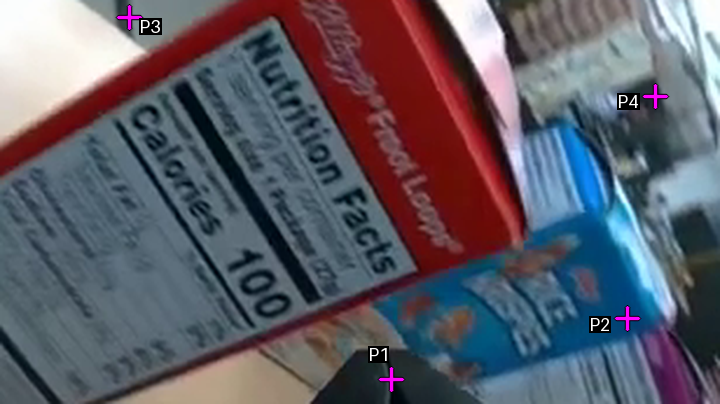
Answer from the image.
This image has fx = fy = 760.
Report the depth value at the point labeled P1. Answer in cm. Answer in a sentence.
As far as I can tell, the point labeled P1 is 9.4 centimeters from the camera.
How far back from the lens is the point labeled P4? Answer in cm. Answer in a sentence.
The z-distance from the camera to the point labeled P4 is 504.6 centimeters.
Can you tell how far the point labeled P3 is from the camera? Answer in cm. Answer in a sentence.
The z-distance from the camera to the point labeled P3 is 237.1 centimeters.
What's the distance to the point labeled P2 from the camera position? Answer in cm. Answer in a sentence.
Along the camera's viewing axis, the point labeled P2 is 26.5 centimeters out.
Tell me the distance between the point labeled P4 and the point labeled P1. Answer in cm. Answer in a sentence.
Taking depth into account, the point labeled P4 and the point labeled P1 are 534.9 centimeters apart.
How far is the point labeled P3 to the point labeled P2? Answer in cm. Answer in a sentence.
The direct distance between the point labeled P3 and the point labeled P2 works out to 233.9 centimeters.
